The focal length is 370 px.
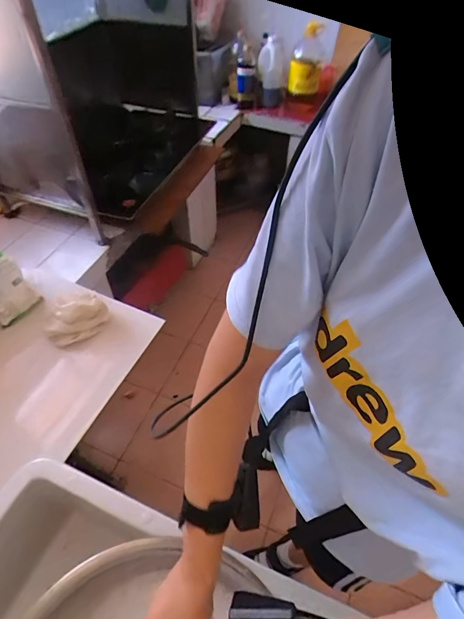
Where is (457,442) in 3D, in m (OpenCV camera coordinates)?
(0.149, 0.087, 0.241)

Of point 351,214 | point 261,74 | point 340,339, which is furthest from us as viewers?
point 261,74

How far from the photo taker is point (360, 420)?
0.32 m

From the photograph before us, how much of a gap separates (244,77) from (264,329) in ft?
4.98

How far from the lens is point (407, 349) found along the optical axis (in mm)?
254

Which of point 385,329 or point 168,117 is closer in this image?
point 385,329

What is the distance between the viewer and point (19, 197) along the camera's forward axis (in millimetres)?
1141

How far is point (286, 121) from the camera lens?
168.9cm

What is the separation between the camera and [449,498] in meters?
0.26

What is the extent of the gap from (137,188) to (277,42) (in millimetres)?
869

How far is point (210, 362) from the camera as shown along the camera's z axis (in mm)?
386

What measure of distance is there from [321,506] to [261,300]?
335 mm

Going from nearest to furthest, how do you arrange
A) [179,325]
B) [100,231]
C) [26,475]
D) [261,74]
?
[26,475] → [100,231] → [261,74] → [179,325]

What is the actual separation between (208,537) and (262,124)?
5.577 feet

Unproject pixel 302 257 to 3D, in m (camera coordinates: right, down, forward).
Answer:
(0.055, -0.041, 0.283)

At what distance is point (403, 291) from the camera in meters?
0.25

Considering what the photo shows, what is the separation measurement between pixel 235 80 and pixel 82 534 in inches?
67.22

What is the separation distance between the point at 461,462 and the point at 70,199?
1112 millimetres

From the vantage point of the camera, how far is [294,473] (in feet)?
1.78

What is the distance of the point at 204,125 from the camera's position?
59.27 inches

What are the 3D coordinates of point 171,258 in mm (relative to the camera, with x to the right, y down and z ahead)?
(-269, -224, 1617)

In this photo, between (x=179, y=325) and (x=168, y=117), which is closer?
(x=168, y=117)

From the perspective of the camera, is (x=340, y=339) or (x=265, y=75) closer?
(x=340, y=339)
